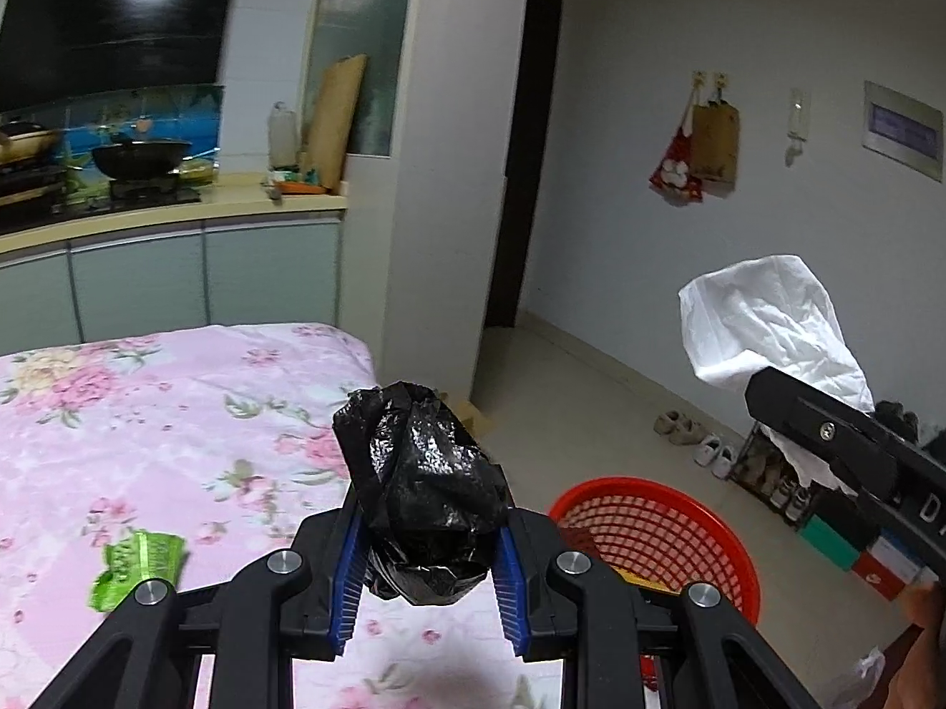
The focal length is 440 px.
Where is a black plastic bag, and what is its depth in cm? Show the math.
Pixel: (433, 496)
Endpoints: (360, 507), (503, 475)
Span in pixels = √((503 − 360)² + (507 − 475)²) = 147 px
Actual span ≈ 3.4 cm
Distance = focal length × actual span / span in pixels = 440 × 3.4 / 147 = 10.2 cm
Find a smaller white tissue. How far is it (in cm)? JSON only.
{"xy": [751, 315], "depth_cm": 12.3}
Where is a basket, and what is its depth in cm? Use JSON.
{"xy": [652, 531], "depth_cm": 37.2}
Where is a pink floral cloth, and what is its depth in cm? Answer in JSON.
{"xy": [123, 426], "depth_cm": 32.4}
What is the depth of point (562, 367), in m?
2.126
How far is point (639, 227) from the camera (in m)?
1.795
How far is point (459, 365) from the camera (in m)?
1.255
